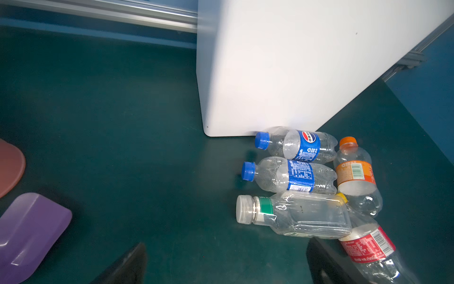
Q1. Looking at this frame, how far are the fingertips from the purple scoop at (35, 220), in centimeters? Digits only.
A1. 24.4

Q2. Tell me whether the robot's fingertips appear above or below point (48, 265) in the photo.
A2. Above

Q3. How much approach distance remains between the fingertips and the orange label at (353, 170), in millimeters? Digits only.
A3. 185

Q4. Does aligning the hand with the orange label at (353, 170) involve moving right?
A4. Yes

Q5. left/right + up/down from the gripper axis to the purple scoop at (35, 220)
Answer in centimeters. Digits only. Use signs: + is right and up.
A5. -22.3, -6.2

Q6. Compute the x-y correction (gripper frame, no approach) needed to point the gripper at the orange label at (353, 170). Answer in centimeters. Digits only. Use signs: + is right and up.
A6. 24.4, -6.8

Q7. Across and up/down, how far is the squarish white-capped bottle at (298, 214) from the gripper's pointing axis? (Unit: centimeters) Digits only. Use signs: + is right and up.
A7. 11.0, -8.6

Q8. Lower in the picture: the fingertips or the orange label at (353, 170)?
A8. The fingertips

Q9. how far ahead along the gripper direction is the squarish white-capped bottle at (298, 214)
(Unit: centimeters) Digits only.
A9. 10.4

